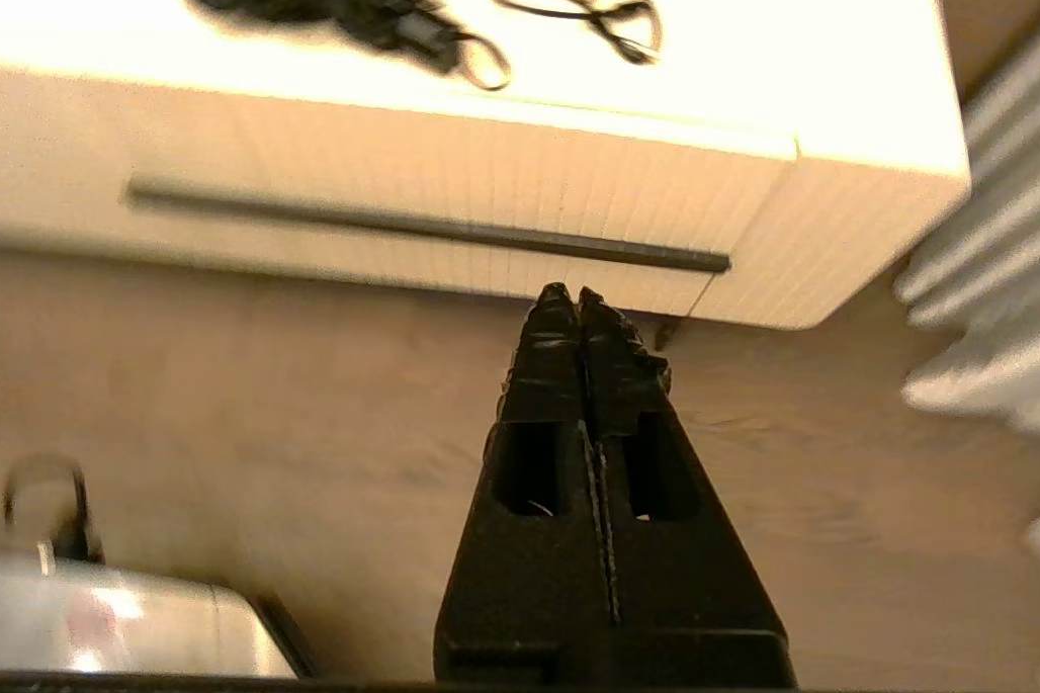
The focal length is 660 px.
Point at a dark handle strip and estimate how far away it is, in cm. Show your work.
Location: (149, 192)
Edges: (127, 190), (730, 261)
Size in pixels = √((730 - 127)² + (261 - 190)²) = 607 px
Real size ≈ 58.1 cm
Distance = focal length × real size / size in pixels = 660 × 58.1 / 607 = 63.2 cm
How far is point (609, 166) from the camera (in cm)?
53.5
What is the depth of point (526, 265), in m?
0.70
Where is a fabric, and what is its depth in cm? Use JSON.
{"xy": [1030, 273], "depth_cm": 74.2}
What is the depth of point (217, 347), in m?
0.89
